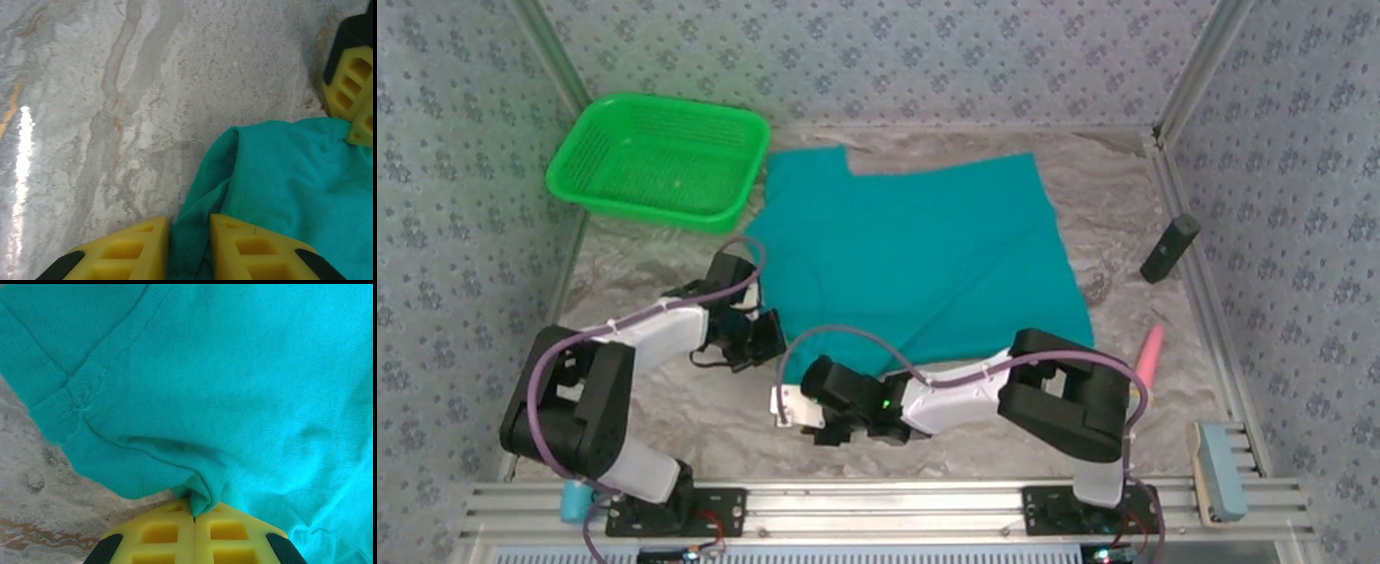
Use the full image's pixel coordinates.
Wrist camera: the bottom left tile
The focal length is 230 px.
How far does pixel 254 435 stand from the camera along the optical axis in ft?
0.274

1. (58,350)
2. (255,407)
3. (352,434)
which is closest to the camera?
(58,350)

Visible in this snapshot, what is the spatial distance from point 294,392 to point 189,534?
0.063 meters

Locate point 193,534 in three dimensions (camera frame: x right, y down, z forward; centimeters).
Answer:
(0.1, 3.0, 6.3)

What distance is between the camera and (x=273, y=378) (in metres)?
0.081

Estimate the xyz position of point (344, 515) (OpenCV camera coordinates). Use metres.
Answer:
(0.091, 0.054, 0.133)

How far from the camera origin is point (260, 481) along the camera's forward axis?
3.74 inches

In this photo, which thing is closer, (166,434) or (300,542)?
(166,434)

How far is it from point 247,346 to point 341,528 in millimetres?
130

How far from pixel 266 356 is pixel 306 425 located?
37mm

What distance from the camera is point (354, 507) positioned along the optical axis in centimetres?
13.3

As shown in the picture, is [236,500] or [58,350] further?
[236,500]

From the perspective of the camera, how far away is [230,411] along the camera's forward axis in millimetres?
78

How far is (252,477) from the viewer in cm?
9.2

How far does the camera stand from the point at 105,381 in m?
0.060

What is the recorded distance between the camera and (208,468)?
3.06 inches

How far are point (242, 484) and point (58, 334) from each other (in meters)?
0.079
